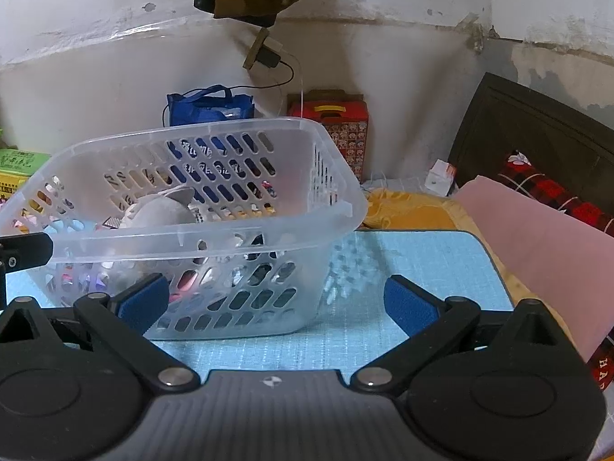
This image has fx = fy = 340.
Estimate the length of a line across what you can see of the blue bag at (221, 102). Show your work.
Actual size ≈ 24.1 cm
Endpoints: (168, 108), (253, 99)
Size in the image = √((253 − 168)² + (108 − 99)²) = 85 px
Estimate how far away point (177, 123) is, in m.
0.879
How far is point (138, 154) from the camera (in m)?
0.326
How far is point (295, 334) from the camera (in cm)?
25.3
